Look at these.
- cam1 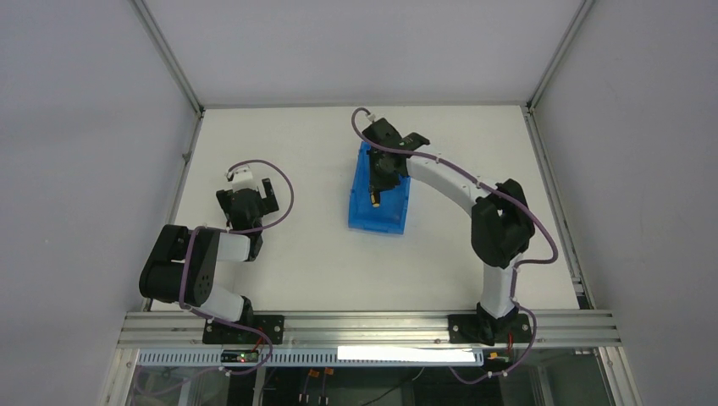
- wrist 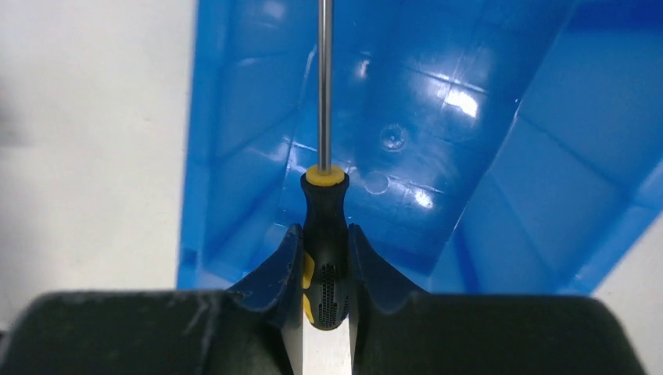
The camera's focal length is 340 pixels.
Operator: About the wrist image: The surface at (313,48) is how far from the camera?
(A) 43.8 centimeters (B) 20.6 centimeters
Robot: (B)
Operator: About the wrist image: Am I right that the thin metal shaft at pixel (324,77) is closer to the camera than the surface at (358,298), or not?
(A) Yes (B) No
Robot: (B)
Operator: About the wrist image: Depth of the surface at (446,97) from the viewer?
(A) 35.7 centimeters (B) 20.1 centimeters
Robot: (B)
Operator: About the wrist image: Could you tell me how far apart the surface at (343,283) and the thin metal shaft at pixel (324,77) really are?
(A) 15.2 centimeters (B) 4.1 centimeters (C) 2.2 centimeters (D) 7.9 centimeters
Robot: (D)
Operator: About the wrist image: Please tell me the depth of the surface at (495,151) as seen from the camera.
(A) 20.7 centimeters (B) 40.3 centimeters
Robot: (A)
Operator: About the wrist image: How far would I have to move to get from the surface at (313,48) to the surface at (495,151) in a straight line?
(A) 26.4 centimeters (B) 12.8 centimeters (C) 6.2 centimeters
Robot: (B)
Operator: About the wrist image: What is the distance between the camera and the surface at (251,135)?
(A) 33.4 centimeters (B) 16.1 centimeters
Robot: (B)
